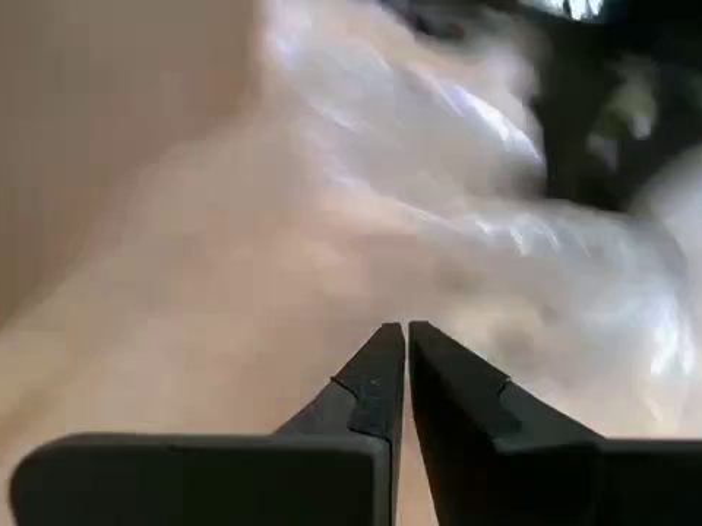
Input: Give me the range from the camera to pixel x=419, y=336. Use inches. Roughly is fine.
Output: 4 in
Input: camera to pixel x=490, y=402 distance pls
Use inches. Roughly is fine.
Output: 3 in
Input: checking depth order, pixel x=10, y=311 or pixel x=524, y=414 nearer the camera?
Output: Pixel x=524, y=414
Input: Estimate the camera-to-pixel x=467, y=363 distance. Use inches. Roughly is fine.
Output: 3 in
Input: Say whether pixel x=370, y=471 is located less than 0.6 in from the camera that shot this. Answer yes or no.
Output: No
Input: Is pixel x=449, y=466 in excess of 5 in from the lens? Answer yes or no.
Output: No
